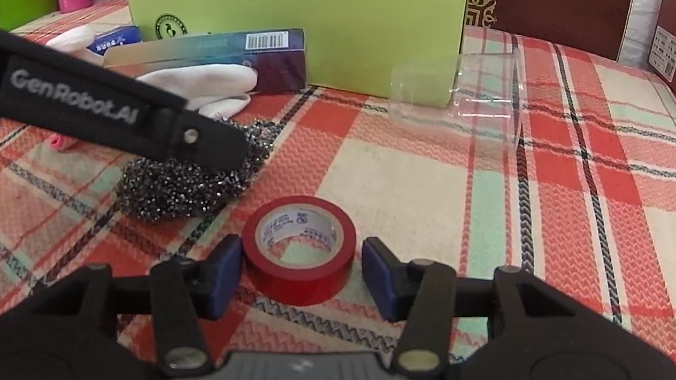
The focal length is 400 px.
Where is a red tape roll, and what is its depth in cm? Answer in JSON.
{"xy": [310, 219], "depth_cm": 15.0}
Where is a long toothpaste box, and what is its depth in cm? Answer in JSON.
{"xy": [274, 53], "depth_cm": 24.9}
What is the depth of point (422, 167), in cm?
21.9
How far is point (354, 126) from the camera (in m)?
0.25
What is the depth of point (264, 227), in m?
0.14
